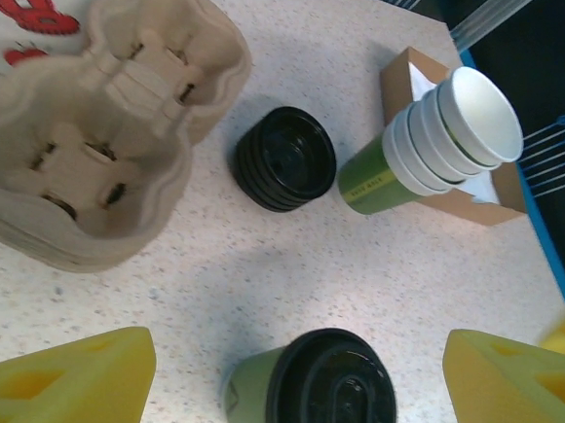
Does nudging the pulp cup carrier on its left side, as the camera sees it, move it farther or closer, relative to the coffee?
closer

From the camera's view, does putting your hand on the right side of the coffee and pushing move the coffee toward the pulp cup carrier?
yes

If y counts upward from the bottom of the image, does max(y of the pulp cup carrier, y of the coffee) equal the y of the pulp cup carrier?
yes

